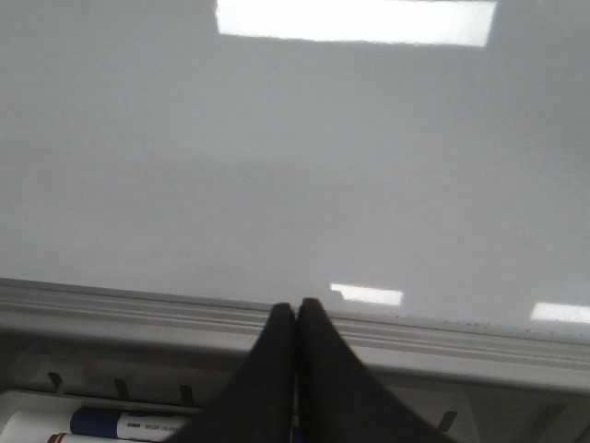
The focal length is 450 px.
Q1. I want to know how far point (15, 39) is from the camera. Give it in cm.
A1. About 18.5 cm

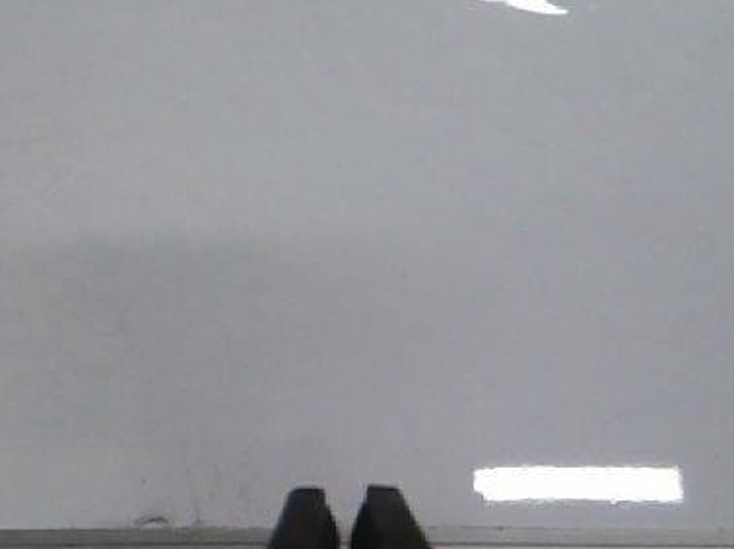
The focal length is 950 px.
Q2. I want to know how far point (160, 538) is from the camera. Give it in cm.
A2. About 17.4 cm

